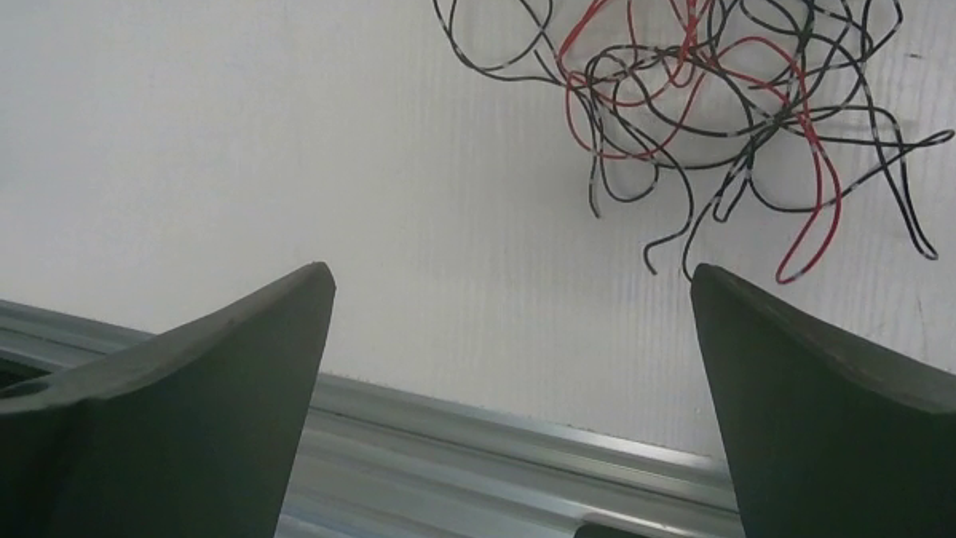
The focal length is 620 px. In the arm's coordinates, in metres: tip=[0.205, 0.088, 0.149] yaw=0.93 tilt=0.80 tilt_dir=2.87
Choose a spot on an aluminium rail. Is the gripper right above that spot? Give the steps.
Aluminium rail: at (481, 443)
Going straight down, the gripper lands at: (619, 206)
Gap right in the image ≈ -0.072 m
Gap up in the image ≈ -0.131 m
Image right, in the arm's axes = (cos(yaw), sin(yaw)) = (cos(0.93), sin(0.93)) = (0.598, 0.802)
Image up, in the arm's axes = (-sin(yaw), cos(yaw)) = (-0.802, 0.598)
Move = gap right × image right + gap up × image up = -0.072 × (0.598, 0.802) + (-0.131) × (-0.802, 0.598) = (0.062, -0.136) m
Target = tip + move = (0.205, 0.088) + (0.062, -0.136) = (0.267, -0.048) m
Length of the move = √(0.062² + (-0.136)²) = 0.149 m
Lined up (within 0.02 m)? 0.149 ≥ 0.02, so no
